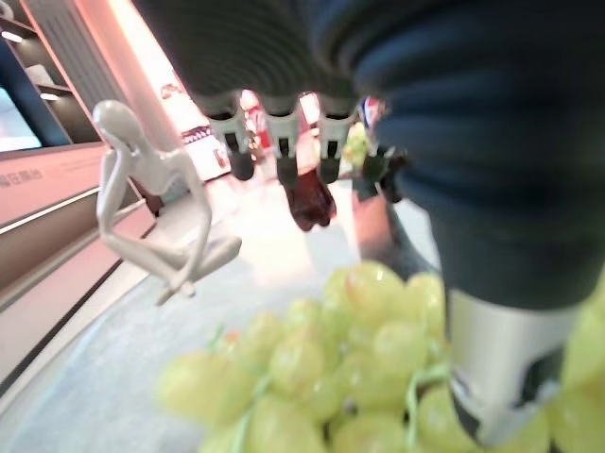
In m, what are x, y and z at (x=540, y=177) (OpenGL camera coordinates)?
(0.033, 0.009, -0.042)

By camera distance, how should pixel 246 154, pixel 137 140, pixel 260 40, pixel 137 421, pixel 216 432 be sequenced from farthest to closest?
1. pixel 137 140
2. pixel 137 421
3. pixel 246 154
4. pixel 216 432
5. pixel 260 40

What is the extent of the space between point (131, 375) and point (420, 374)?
8.75 inches

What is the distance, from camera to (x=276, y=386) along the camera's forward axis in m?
0.10

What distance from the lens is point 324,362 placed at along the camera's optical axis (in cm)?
10.1

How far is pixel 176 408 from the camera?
92 millimetres

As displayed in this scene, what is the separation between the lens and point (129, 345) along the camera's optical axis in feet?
0.89

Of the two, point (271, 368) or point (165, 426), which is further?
point (165, 426)

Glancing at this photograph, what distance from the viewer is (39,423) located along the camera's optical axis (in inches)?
8.52

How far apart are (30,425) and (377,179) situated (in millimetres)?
302

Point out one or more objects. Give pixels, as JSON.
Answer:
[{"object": "grapes", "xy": [321, 378]}, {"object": "white figure statue", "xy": [152, 209]}]

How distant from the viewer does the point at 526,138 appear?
4.1 centimetres

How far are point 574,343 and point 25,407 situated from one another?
14.08 inches

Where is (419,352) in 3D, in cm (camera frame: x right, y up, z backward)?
(3.8, -3.7, -10.1)

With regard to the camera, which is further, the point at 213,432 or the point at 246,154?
the point at 246,154

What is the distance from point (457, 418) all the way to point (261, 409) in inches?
2.22

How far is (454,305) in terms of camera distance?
62mm

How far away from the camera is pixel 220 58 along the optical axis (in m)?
0.07
